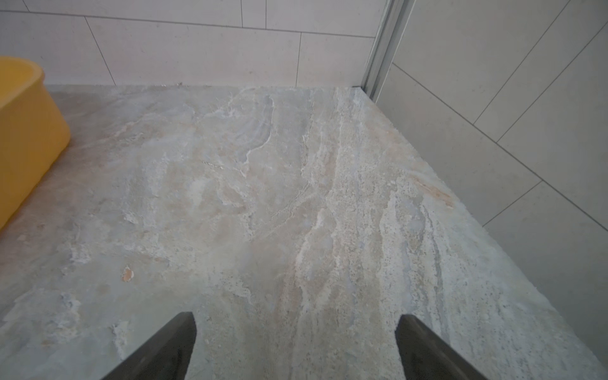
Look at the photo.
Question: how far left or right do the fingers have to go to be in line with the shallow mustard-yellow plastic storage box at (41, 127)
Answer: Left: 24.6 centimetres

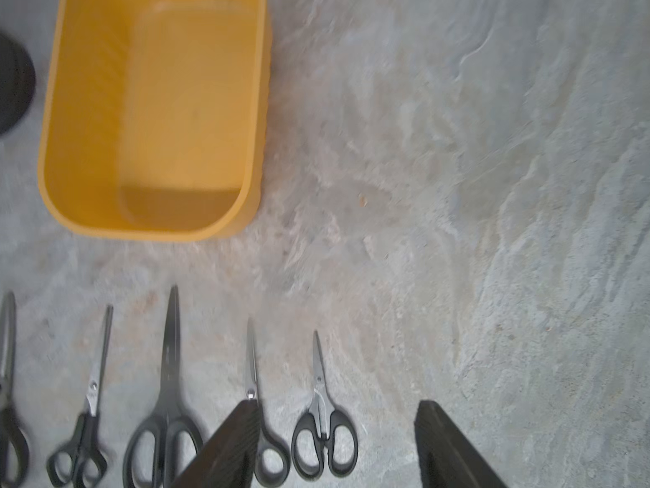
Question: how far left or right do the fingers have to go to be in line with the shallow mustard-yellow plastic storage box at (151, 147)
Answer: Left: 18.7 centimetres

